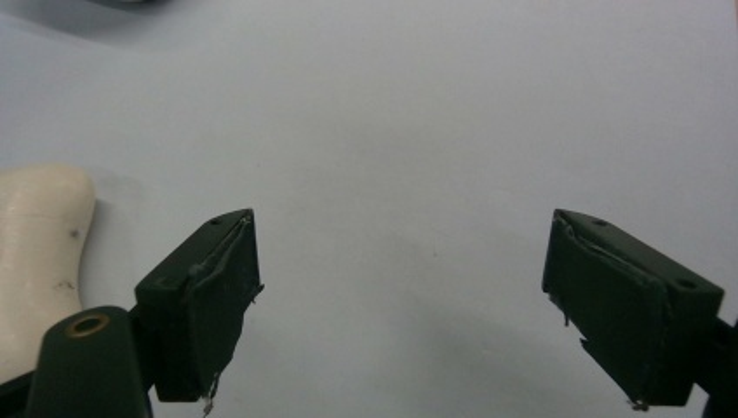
As far as I can tell, point (37, 305) is 119 mm from the camera.
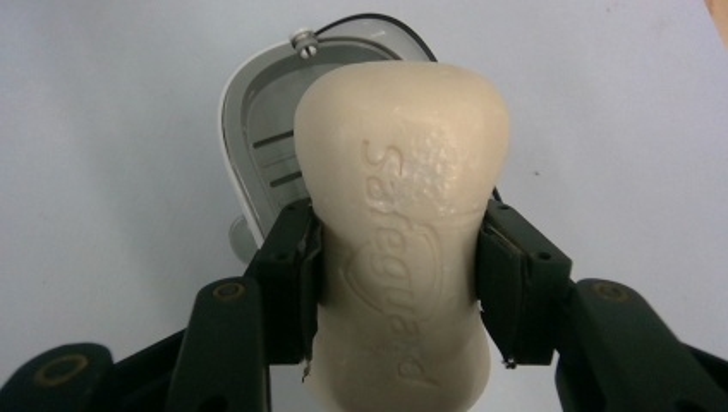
As far as I can tell, point (608, 69) is 200 mm from the camera.
